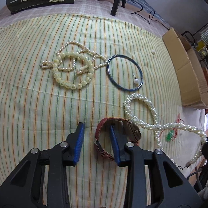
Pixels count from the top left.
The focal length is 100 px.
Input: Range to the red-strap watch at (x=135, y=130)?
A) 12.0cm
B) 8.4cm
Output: A)
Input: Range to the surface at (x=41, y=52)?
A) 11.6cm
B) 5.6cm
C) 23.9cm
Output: A)
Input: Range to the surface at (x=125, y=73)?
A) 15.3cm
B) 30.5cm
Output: A)
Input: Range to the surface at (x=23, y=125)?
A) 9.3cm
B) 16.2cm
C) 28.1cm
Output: A)
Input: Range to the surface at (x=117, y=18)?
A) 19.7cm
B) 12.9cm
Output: A)
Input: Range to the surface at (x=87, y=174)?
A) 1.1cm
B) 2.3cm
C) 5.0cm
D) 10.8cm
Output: D)
